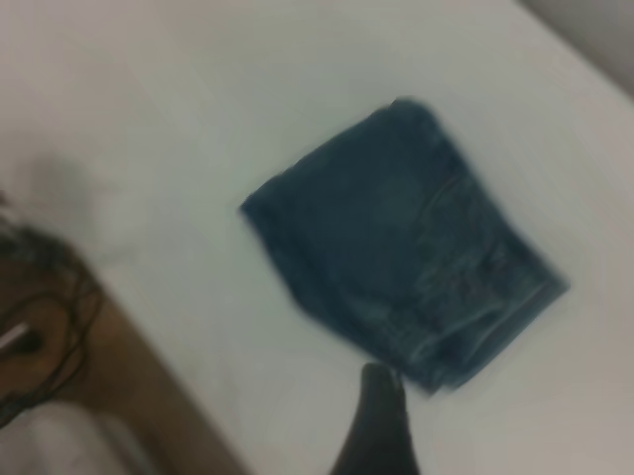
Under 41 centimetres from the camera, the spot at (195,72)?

no

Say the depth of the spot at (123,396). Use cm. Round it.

56 centimetres

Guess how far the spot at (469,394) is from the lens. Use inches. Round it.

22 inches

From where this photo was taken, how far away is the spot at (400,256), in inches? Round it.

23 inches

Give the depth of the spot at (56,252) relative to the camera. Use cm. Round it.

60 centimetres

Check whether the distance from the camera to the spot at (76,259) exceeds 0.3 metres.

yes

